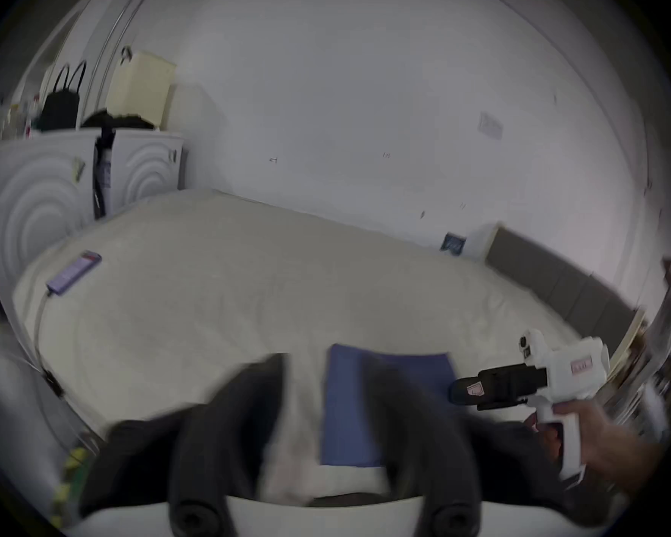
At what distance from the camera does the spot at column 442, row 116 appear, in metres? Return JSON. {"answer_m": 0.997}
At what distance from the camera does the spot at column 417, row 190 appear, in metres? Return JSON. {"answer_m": 1.217}
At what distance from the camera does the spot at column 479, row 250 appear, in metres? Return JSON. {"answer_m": 1.379}
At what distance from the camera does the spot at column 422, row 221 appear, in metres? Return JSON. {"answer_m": 1.303}
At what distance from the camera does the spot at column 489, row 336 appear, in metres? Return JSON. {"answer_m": 0.424}
